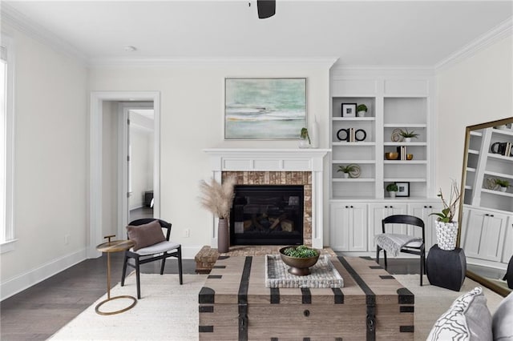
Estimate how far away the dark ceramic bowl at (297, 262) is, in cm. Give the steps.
Edge pixels: (279, 255), (320, 255)
Physical size ≈ 28.7 cm
Size in the image = 320 − 279 = 41 px
Focal length ≈ 300 px
Distance = focal length × physical size ÷ size in the image = 300 × 28.7 ÷ 41 = 210.0 cm
